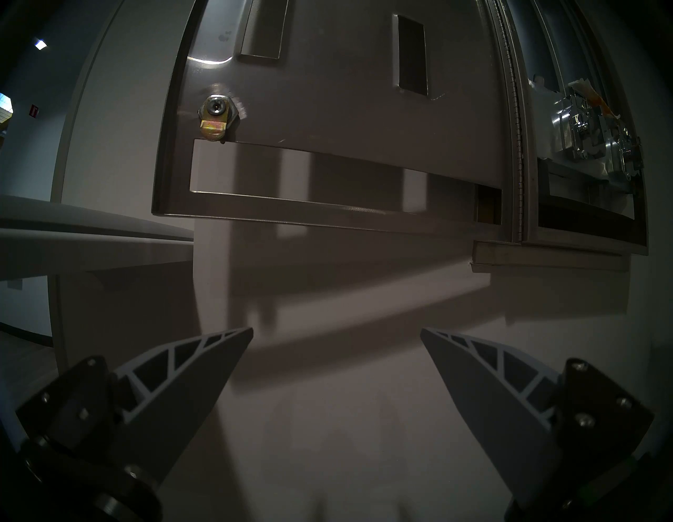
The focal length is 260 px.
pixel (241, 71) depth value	15.9 cm
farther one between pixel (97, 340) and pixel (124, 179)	pixel (124, 179)
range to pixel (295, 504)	24.9 cm
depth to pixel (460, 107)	21.4 cm
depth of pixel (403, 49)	19.4 cm
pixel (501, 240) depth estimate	23.3 cm
